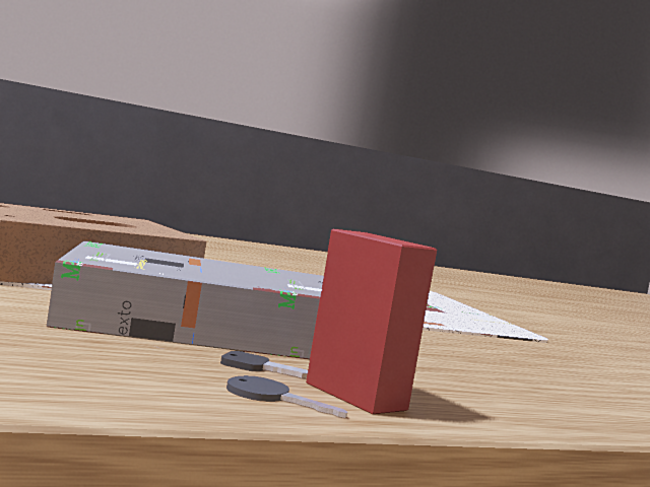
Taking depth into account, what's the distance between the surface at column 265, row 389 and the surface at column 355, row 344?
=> approx. 46 millimetres
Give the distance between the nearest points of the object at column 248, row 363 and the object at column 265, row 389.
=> approx. 20 millimetres
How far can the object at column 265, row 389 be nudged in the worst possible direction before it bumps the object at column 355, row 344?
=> approx. 15 millimetres
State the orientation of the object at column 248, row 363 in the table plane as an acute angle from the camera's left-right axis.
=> approx. 13 degrees
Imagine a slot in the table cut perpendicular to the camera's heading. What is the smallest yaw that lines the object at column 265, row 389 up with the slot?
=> approx. 16 degrees
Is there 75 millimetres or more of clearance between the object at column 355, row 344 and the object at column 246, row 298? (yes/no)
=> no
